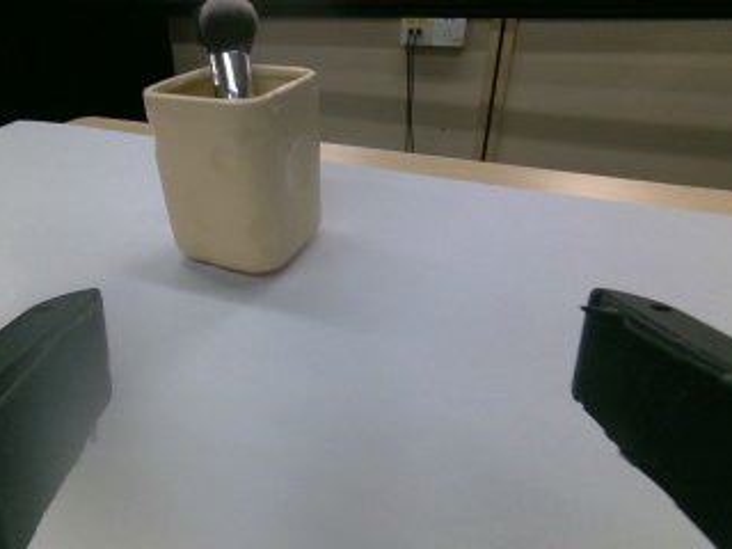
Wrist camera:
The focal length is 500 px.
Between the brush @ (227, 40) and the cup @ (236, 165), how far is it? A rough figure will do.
About 0.09 meters, straight-line.
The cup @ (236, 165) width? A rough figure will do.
About 0.10 meters.
